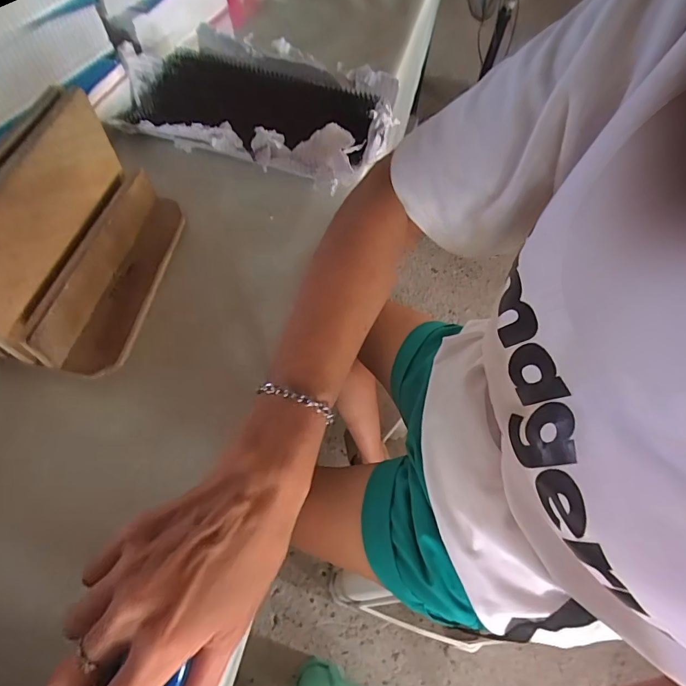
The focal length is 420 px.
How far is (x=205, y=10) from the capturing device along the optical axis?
2.081 feet

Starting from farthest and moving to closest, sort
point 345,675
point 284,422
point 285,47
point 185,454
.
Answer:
point 345,675 > point 285,47 > point 185,454 > point 284,422

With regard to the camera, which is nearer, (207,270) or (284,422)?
(284,422)

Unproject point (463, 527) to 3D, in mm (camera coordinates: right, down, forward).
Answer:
(107, 164, 372)

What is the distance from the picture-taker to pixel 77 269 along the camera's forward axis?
329 millimetres

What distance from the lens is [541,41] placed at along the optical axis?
0.708 ft

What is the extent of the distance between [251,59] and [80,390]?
434 millimetres

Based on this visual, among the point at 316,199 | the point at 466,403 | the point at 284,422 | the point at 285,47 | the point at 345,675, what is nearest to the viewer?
the point at 284,422

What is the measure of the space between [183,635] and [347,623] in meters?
0.886

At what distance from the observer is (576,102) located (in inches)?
7.82

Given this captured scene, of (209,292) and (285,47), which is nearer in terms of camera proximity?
(209,292)

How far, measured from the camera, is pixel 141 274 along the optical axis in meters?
0.378

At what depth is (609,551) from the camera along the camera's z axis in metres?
0.210

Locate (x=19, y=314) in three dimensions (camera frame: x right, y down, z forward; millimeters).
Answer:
(-234, -20, 305)

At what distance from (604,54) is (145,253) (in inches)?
14.18

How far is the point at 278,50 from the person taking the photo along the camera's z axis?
19.12 inches

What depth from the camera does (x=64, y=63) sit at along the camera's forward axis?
41.9 centimetres

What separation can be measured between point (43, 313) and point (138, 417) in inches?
3.94

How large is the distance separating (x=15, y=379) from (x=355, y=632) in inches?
35.11

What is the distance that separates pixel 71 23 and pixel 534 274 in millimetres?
496

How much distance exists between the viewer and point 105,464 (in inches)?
12.20

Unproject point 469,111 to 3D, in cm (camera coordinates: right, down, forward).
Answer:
(7.8, -14.3, 25.5)

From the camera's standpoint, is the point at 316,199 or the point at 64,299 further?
the point at 316,199
